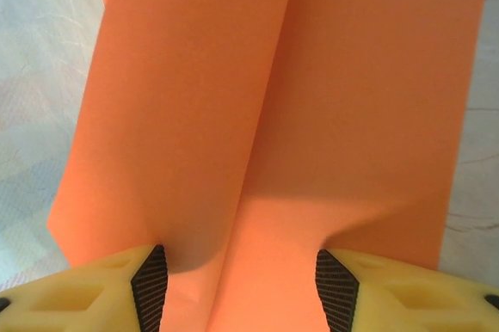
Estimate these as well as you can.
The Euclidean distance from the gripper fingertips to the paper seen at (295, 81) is 5.2 centimetres.
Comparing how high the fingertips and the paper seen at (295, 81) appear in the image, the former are lower.
